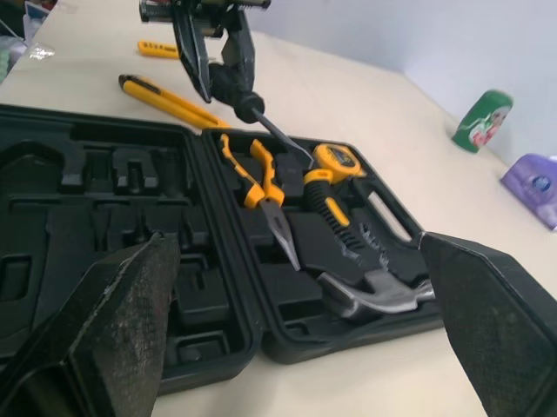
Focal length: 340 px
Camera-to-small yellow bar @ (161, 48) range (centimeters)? 48.1 cm
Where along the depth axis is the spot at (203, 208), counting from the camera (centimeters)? 25.1 cm
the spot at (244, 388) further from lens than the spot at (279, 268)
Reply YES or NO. NO
